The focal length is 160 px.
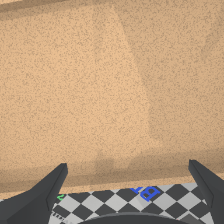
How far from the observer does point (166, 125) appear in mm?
147

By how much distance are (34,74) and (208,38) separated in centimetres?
14.2

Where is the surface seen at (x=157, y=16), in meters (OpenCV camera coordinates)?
(0.033, -0.070, 0.119)

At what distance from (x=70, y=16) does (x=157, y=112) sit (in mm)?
103

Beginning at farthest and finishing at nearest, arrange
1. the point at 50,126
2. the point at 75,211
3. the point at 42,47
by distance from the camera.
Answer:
the point at 75,211
the point at 50,126
the point at 42,47

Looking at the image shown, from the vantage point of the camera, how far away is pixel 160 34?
12.3 cm

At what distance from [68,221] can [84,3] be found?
0.228 meters

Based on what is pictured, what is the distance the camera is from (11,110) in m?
0.155

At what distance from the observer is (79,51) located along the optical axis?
5.20 inches

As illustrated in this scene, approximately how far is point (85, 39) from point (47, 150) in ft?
0.363

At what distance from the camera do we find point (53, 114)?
0.501 ft

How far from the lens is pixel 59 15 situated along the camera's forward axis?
0.125 meters

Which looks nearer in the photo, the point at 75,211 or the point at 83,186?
the point at 83,186

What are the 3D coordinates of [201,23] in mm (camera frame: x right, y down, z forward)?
(66, -65, 118)

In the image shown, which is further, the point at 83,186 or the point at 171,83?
the point at 83,186

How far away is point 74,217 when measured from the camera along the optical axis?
19.9 cm

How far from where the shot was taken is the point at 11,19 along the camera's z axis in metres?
0.129

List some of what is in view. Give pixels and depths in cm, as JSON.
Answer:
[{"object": "tray", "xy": [118, 92], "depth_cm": 14.0}]
